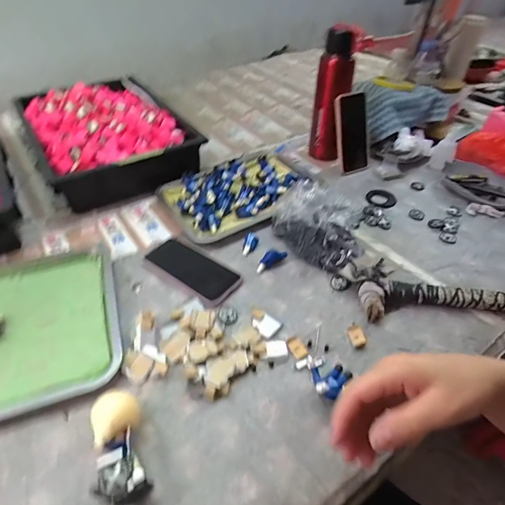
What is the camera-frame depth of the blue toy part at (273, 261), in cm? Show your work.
Edge pixels: (257, 273), (286, 252)
True size across the view ≈ 5.9 cm
Size in the image = √((286 − 257)² + (273 − 252)²) = 36 px
Focal length ≈ 350 px
Distance = focal length × true size ÷ size in the image = 350 × 5.9 ÷ 36 = 57.4 cm
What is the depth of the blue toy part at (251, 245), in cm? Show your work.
Edge pixels: (253, 233), (244, 256)
True size across the view ≈ 4.3 cm
Size in the image = √((253 − 244)² + (256 − 233)²) = 25 px
Distance = focal length × true size ÷ size in the image = 350 × 4.3 ÷ 25 = 60.2 cm
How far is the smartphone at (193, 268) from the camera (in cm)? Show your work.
Edge pixels: (154, 248), (230, 294)
True size across the view ≈ 14.3 cm
Size in the image = √((230 − 154)² + (294 − 248)²) = 89 px
Distance = focal length × true size ÷ size in the image = 350 × 14.3 ÷ 89 = 56.2 cm
